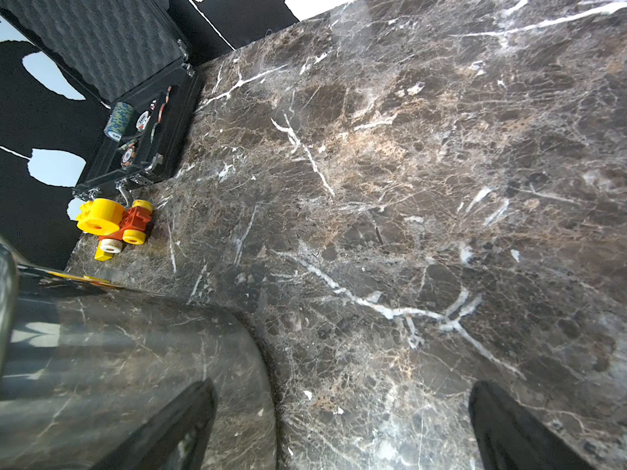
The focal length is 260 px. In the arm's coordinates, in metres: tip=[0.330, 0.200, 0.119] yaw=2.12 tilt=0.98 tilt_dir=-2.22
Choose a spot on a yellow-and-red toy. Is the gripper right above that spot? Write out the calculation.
Yellow-and-red toy: pixel (119, 226)
Going straight down, the gripper lands at: (414, 381)
Error right in the image ≈ -0.403 m
Error up in the image ≈ 0.184 m
Image right, in the arm's axes = (cos(yaw), sin(yaw)) = (cos(2.12), sin(2.12)) = (-0.522, 0.853)
Image up, in the arm's axes = (-sin(yaw), cos(yaw)) = (-0.853, -0.522)
Move = error right × image right + error up × image up = -0.403 × (-0.522, 0.853) + 0.184 × (-0.853, -0.522) = (0.053, -0.440) m
Target = tip + move = (0.330, 0.200) + (0.053, -0.440) = (0.383, -0.240) m
Distance to move = √(0.053² + (-0.440)²) = 0.443 m
Lined up (within 0.02 m)? 0.443 ≥ 0.02, so no
